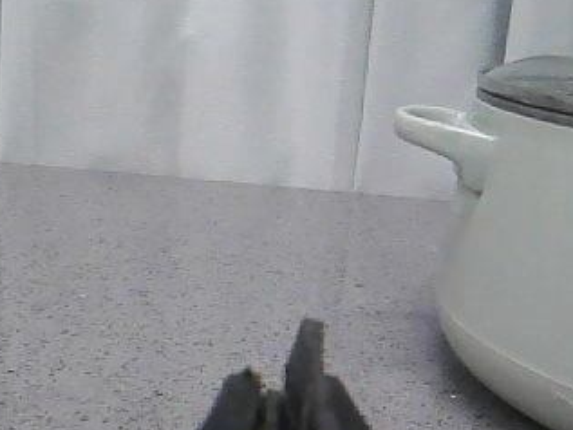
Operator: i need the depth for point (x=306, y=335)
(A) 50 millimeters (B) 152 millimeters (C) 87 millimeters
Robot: (B) 152 millimeters
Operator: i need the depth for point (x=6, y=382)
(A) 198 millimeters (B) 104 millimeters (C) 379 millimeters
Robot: (C) 379 millimeters
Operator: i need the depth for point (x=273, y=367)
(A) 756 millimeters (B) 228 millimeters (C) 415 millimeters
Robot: (C) 415 millimeters
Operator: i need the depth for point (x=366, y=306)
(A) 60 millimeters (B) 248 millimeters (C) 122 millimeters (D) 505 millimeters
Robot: (D) 505 millimeters
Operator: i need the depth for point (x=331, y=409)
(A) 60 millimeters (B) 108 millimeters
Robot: (B) 108 millimeters
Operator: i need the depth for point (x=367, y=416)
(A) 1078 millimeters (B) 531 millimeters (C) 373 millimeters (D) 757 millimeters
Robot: (C) 373 millimeters
